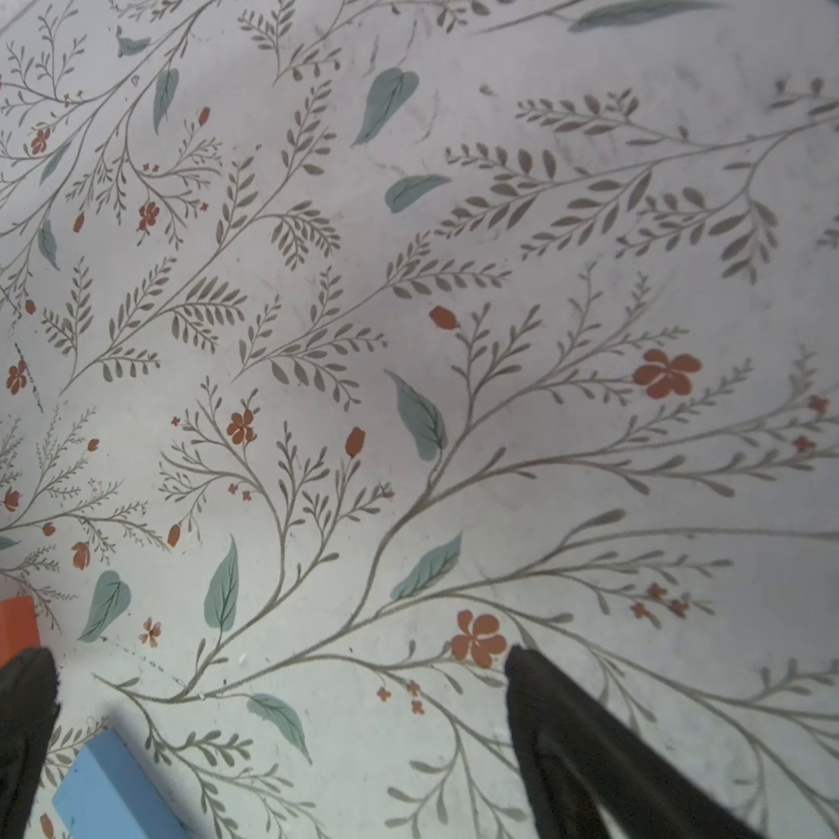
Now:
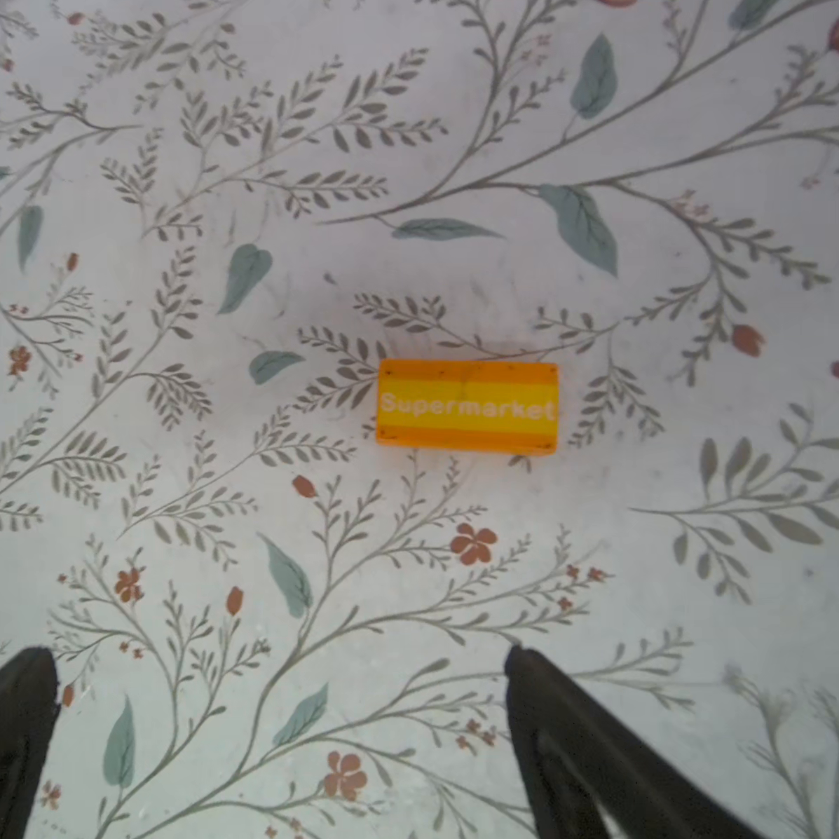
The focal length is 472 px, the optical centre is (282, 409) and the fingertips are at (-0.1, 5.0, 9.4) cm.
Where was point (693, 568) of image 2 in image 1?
out of view
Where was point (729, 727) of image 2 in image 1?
out of view
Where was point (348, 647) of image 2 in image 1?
[490, 493]
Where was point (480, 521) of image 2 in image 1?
[677, 345]
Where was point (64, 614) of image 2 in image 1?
[175, 455]
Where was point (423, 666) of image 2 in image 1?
[588, 517]
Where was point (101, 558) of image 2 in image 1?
[215, 400]
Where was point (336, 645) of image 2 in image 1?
[474, 491]
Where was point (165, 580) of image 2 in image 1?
[279, 421]
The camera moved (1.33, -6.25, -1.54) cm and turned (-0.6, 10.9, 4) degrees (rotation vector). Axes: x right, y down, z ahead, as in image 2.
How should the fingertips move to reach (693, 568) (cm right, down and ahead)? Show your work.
In image 1: out of view, so can't triangulate
Depth by eye ~ 15.0 cm
Right of the camera ~ 13.1 cm
Down from the camera ~ 4.7 cm
Offset = (right, down, depth) - fingertips = (13.1, 4.7, 15.0) - (-0.1, 5.0, 9.4) = (13.2, -0.3, 5.6) cm
Would the fingertips close on that exact spot? no
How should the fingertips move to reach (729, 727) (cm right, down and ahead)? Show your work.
In image 1: out of view, so can't triangulate
Depth by eye ~ 14.3 cm
Right of the camera ~ 13.6 cm
Down from the camera ~ 9.1 cm
Offset = (right, down, depth) - fingertips = (13.6, 9.1, 14.3) - (-0.1, 5.0, 9.4) = (13.7, 4.1, 4.9) cm
Would the fingertips close on that exact spot? no
